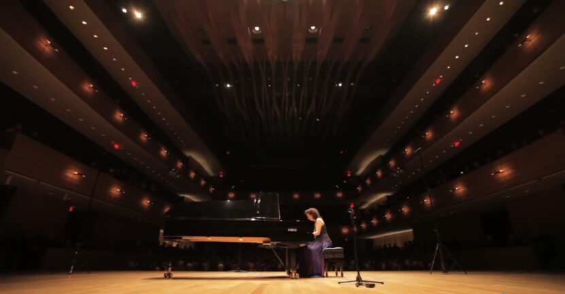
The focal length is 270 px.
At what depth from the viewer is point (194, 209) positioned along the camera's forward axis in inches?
178

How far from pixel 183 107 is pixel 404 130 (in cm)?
1004

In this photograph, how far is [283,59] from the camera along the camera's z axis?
28.9 feet

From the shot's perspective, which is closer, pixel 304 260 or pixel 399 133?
pixel 304 260

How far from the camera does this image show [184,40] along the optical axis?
783cm

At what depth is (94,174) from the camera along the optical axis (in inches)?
378

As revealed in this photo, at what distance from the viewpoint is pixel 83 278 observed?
473 centimetres

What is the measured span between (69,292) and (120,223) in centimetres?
1201

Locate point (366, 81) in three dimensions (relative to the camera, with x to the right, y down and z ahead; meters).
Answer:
(3.32, -2.58, 10.82)

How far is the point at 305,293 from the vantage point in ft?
8.11

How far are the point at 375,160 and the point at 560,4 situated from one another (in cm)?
1104

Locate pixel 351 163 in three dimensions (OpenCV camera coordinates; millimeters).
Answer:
(4149, 1006, 16594)

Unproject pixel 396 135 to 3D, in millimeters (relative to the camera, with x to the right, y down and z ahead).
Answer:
(5507, -544, 13320)

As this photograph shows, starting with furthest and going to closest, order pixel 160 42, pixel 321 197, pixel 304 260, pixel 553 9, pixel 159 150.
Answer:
pixel 321 197 > pixel 159 150 > pixel 160 42 > pixel 553 9 > pixel 304 260

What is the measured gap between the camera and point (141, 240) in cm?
1447

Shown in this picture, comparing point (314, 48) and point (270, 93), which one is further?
point (270, 93)

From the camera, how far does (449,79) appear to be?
9.53 metres

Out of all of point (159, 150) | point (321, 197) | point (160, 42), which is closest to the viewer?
point (160, 42)

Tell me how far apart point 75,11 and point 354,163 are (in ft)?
46.9

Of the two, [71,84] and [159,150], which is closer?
[71,84]

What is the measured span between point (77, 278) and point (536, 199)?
12.6 metres

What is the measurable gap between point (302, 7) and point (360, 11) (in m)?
1.38

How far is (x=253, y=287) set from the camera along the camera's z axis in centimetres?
304
